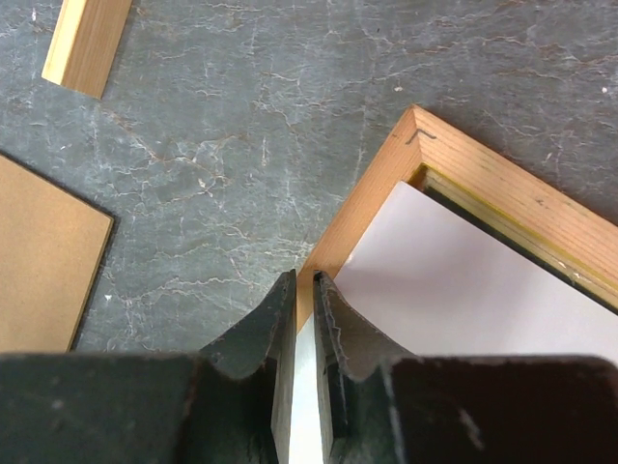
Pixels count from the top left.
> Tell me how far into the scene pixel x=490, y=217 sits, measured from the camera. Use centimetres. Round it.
15 centimetres
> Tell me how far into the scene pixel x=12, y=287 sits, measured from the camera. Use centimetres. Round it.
23 centimetres
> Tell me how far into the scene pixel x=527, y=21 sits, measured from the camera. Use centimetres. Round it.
15 centimetres
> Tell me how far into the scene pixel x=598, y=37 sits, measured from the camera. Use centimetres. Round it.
14 centimetres
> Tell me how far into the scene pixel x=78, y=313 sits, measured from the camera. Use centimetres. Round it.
21 centimetres
